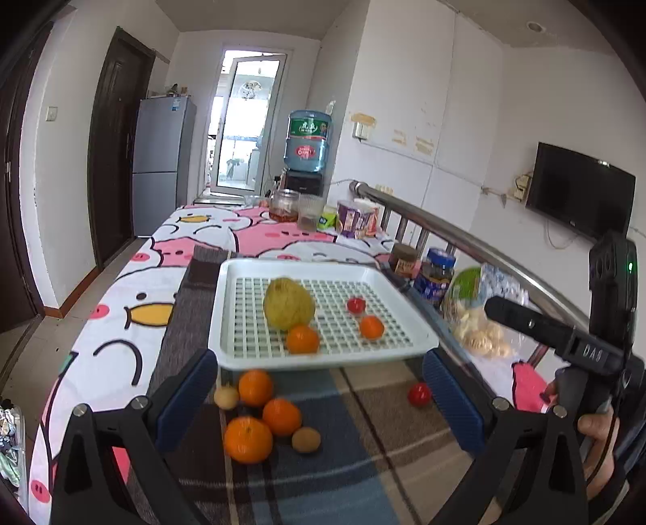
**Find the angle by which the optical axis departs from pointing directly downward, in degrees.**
66 degrees

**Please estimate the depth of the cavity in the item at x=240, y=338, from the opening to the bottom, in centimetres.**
2.7 cm

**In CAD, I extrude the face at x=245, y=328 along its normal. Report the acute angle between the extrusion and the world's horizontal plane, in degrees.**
89 degrees

